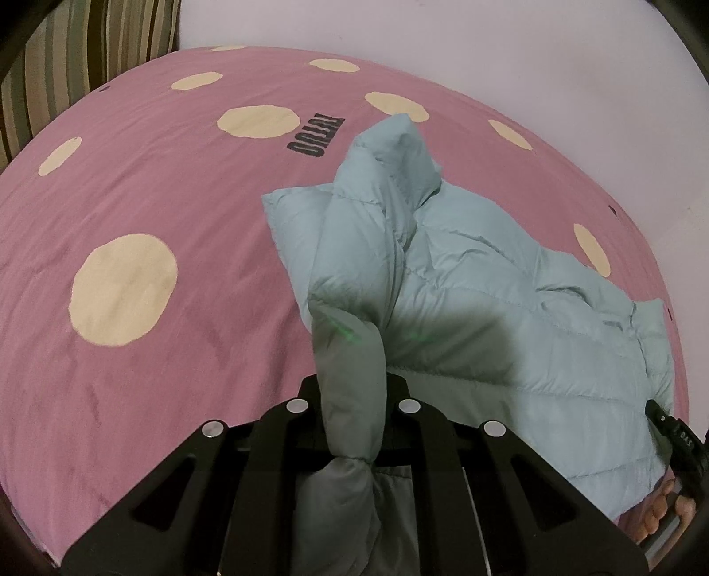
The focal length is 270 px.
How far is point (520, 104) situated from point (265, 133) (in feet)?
2.099

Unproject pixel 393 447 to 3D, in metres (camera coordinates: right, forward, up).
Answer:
(0.010, 0.065, -0.044)

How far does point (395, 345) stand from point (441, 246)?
82 millimetres

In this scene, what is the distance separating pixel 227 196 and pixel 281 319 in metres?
0.122

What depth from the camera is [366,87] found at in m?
0.396

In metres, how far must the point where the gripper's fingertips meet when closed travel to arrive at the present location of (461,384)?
0.064

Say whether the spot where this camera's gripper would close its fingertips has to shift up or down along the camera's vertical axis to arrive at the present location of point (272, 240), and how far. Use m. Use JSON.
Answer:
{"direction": "up", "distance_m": 0.068}

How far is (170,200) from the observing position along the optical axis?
18.8 centimetres

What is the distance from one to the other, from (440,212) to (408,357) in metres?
0.114

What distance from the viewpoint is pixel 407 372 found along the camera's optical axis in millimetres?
143

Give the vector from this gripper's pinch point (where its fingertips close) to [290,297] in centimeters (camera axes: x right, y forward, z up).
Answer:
(-4.1, 4.0, 2.8)

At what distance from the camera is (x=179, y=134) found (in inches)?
9.46

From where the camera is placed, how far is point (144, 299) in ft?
0.464

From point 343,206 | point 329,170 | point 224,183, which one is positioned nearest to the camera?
point 343,206

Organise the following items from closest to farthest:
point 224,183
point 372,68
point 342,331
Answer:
point 342,331
point 224,183
point 372,68

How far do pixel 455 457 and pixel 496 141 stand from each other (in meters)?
0.504

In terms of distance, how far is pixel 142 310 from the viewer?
13.7 centimetres

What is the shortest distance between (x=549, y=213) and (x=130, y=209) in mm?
500

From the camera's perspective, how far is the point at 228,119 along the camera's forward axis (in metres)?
0.269

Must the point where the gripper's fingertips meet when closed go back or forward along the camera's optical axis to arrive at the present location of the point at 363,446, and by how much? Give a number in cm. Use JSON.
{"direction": "back", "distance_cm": 6.7}

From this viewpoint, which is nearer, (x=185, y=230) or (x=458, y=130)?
(x=185, y=230)

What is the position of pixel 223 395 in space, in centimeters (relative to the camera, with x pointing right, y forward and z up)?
(-7.1, 12.9, -5.9)

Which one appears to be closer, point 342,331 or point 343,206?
point 342,331

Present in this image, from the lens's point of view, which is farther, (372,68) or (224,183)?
(372,68)

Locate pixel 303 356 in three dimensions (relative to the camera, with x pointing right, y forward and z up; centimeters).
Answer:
(-3.0, 15.2, -4.0)

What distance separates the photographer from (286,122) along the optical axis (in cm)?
28.5

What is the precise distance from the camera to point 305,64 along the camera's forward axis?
42.9 cm
